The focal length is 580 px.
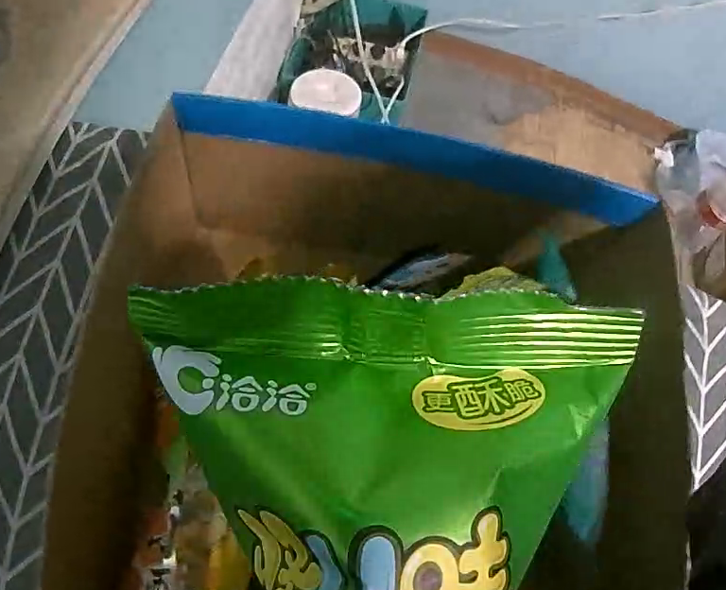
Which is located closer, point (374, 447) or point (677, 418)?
point (374, 447)

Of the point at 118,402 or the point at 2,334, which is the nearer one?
the point at 118,402

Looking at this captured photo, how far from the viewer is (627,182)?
132.4 centimetres

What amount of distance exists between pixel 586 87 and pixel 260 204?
1326 millimetres

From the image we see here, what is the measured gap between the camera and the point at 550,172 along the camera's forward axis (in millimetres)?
237

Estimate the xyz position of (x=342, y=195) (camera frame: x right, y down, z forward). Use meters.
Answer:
(-0.010, -0.048, 0.275)

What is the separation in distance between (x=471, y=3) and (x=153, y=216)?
4.073ft

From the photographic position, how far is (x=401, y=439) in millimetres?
77

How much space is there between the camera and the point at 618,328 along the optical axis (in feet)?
0.288

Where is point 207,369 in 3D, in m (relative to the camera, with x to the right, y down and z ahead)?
(-0.023, 0.011, 0.083)

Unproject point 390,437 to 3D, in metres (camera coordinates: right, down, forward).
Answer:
(0.004, 0.019, 0.077)

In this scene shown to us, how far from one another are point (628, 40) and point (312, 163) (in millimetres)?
1268

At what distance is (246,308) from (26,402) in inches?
9.74

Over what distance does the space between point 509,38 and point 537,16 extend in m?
0.102

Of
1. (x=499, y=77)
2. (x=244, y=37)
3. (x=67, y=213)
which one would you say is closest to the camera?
(x=67, y=213)

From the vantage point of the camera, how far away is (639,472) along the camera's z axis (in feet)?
0.697

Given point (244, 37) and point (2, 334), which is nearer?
point (2, 334)

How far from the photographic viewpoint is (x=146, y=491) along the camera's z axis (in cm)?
24.2

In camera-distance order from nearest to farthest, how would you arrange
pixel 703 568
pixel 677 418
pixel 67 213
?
pixel 703 568 → pixel 677 418 → pixel 67 213

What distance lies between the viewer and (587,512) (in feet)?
0.528

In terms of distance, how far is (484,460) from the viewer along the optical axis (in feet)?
0.248

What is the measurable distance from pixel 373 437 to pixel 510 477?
0.065ft

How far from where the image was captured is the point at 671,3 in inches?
41.40
